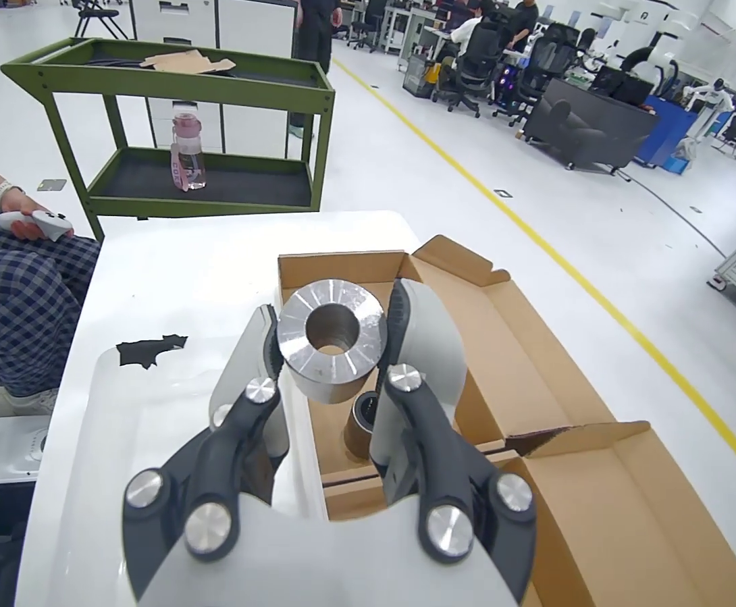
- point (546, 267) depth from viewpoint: 1839 millimetres.
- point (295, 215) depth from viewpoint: 666 millimetres.
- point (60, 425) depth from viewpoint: 323 millimetres.
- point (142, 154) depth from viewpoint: 1034 millimetres.
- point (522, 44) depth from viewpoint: 3532 millimetres.
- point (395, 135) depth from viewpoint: 2860 millimetres.
